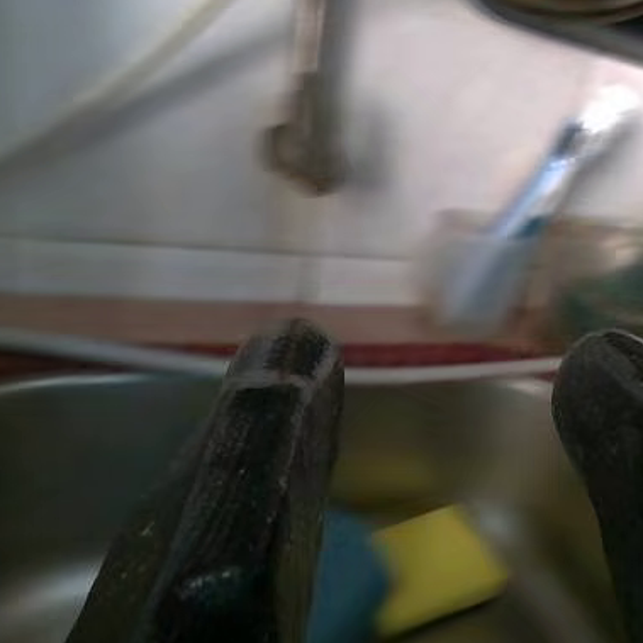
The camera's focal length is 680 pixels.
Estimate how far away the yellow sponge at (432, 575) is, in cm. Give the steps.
Physical size ≈ 6.6 cm
Endpoints: (411, 520), (447, 615)
Size in pixels = √((447 - 411)² + (615 - 520)²) = 102 px
Depth = focal length × physical size / size in pixels = 680 × 6.6 / 102 = 44.0 cm
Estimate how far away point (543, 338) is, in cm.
48.1
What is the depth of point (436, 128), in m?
0.47
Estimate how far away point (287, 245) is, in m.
0.46
